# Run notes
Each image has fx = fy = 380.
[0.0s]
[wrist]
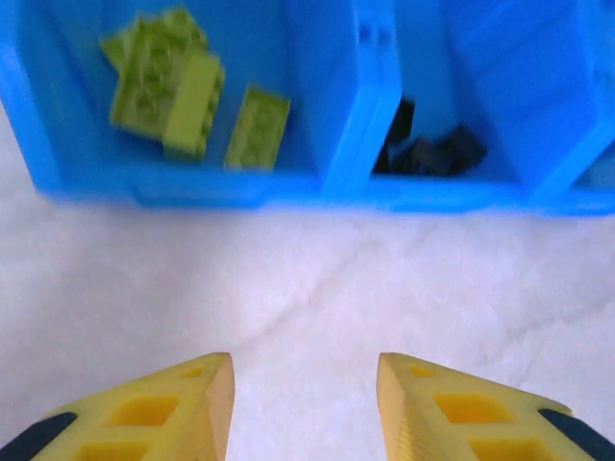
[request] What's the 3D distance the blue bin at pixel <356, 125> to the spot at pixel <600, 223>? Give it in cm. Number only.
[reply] 32.4
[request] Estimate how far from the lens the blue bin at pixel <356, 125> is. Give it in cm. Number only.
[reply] 17.5
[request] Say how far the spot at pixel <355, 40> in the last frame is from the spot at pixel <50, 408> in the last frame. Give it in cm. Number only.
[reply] 24.8
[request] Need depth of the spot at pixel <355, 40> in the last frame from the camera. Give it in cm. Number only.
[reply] 17.2
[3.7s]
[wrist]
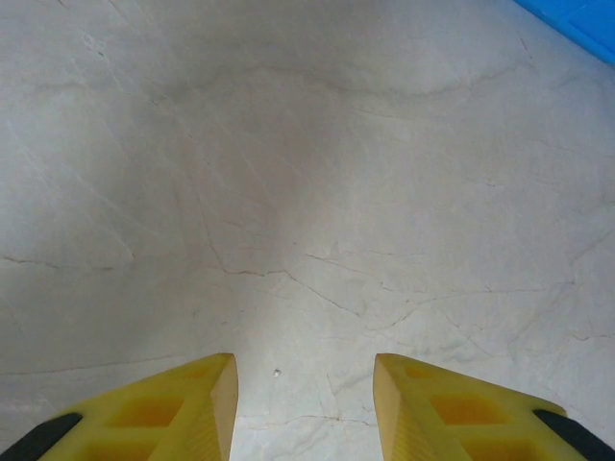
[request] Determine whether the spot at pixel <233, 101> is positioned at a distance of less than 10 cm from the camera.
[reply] no
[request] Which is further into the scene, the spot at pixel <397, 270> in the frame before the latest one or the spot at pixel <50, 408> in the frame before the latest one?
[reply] spot at pixel <397, 270> in the frame before the latest one
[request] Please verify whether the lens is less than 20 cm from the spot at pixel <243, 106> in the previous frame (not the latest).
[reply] no
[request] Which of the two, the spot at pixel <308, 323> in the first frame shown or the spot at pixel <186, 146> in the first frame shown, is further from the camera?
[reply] spot at pixel <308, 323> in the first frame shown
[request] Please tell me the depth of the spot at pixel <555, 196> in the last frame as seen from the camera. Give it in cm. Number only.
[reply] 30.9
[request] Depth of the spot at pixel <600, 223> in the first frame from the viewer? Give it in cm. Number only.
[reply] 36.0
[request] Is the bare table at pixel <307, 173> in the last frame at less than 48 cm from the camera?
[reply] yes
